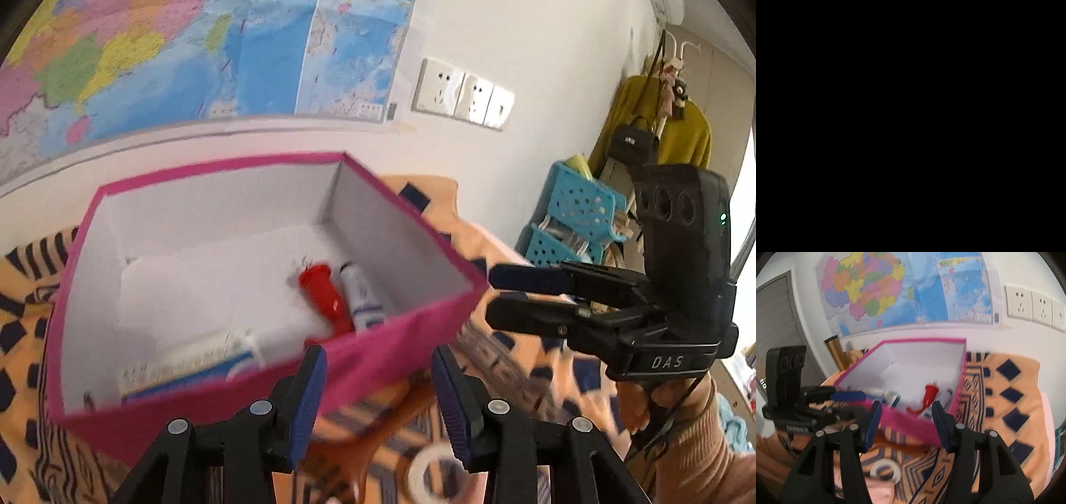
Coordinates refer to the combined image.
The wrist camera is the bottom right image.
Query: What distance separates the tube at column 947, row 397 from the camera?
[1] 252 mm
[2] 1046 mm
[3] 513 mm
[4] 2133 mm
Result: 1
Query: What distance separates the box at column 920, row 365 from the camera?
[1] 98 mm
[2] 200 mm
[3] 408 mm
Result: 3
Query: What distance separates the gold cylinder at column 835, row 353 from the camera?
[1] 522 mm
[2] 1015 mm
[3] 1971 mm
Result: 1
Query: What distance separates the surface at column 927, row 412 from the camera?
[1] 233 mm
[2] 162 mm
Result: 1
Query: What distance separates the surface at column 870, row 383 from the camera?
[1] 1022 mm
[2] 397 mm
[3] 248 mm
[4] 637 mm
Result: 2
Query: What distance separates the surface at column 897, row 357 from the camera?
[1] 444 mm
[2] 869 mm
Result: 1
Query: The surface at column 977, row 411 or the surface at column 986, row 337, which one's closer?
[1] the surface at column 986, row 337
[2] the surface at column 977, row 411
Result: 2
